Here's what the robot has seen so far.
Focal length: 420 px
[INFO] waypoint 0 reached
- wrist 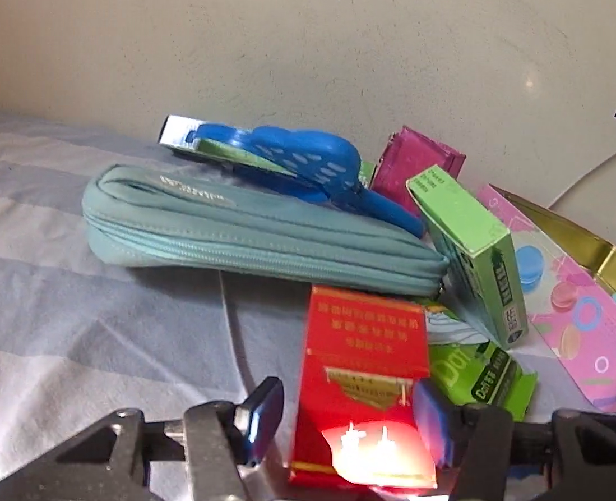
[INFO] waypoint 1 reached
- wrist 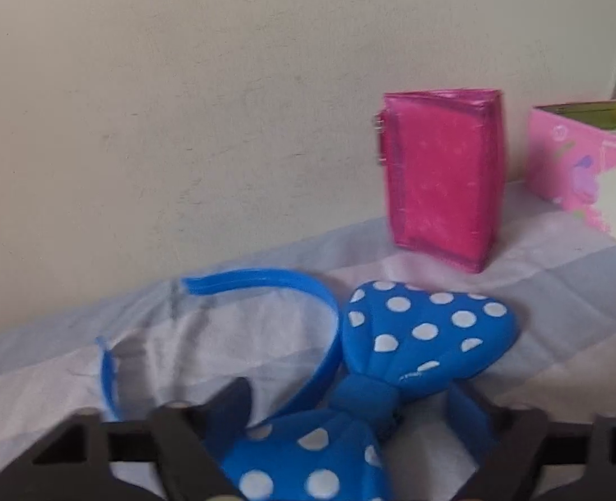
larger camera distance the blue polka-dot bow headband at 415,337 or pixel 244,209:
Pixel 244,209
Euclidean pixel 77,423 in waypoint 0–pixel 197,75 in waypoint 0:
0.334 metres
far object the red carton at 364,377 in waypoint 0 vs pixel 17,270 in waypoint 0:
Pixel 17,270 in waypoint 0
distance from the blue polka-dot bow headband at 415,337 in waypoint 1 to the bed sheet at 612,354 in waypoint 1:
0.090 metres
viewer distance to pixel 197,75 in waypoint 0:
0.370 metres
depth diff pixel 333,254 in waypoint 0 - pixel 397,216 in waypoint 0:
-0.084 metres
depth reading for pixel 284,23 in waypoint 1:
0.220 metres
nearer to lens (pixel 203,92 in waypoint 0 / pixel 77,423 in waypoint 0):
Pixel 77,423 in waypoint 0
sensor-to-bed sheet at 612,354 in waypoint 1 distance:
0.140 metres
